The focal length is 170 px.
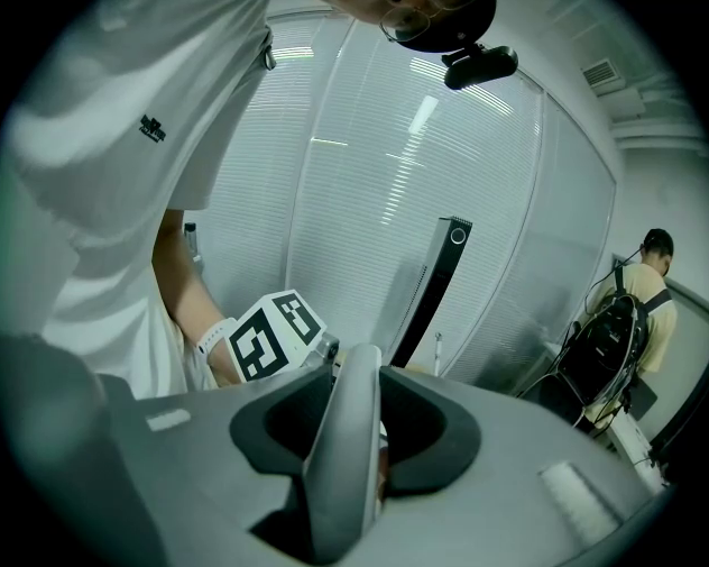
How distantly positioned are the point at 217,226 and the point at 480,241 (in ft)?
4.64

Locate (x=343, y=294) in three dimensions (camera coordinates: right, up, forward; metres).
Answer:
(-0.056, -0.060, 0.894)

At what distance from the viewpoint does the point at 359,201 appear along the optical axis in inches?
28.46

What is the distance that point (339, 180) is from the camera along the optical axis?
69.0cm

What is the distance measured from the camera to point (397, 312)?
92.4cm

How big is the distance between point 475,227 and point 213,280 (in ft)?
4.97

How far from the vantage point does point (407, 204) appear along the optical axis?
721mm

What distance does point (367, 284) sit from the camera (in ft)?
2.85

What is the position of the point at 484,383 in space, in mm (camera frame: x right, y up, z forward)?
(1170, -898, 1185)

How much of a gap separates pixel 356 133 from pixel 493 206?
0.75 m

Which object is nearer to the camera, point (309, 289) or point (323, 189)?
point (323, 189)

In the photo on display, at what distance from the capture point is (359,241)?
2.593 ft

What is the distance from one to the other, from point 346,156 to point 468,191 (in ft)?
1.96

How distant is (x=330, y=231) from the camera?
0.78 m

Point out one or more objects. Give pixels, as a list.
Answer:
- grey grip [344,422]

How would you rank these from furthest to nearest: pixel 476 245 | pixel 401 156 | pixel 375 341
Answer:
pixel 375 341, pixel 476 245, pixel 401 156

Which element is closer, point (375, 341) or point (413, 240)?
point (413, 240)

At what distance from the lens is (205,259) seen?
0.84 metres
